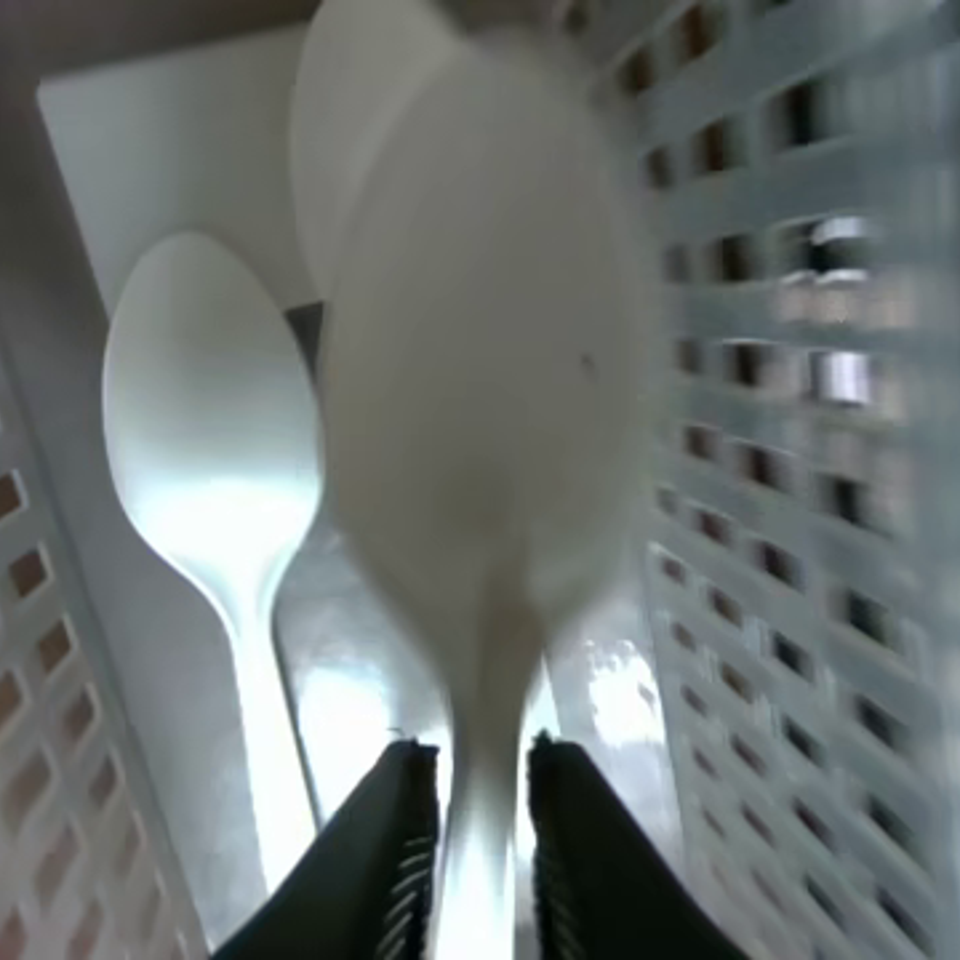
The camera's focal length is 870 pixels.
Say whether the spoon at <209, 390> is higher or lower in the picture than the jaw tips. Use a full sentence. The spoon at <209, 390> is higher in the picture.
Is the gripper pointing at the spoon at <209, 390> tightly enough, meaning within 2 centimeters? no
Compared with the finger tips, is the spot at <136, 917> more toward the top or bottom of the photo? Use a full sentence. The spot at <136, 917> is closer to the bottom edge than the finger tips.
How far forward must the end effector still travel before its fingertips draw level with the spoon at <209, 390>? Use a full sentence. Moving straight along its axis, the tool tip reaches the level of the spoon at <209, 390> after 7.6 centimeters.
